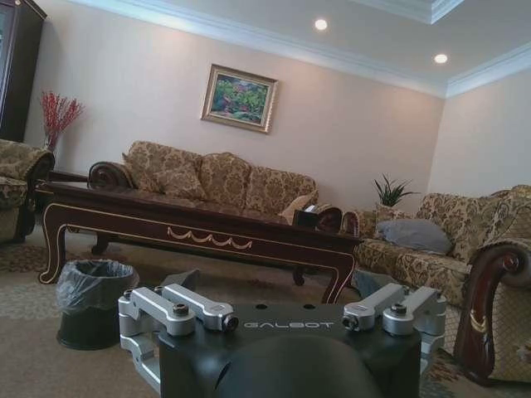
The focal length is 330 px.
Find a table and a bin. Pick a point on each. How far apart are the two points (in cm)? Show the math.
Table: pixel (191, 225), depth ≈ 171.9 cm
Bin: pixel (90, 300), depth ≈ 110.6 cm
Gap in the image plane ≈ 30.0 cm
Depth gap = 171.9 − 110.6 = 61.3 cm
Distance = √(gap in the image plane² + depth gap²) = √(30.0² + 61.3²) = 68.2 cm
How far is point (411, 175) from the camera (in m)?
4.13
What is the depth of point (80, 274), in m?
1.12
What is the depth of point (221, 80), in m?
3.73
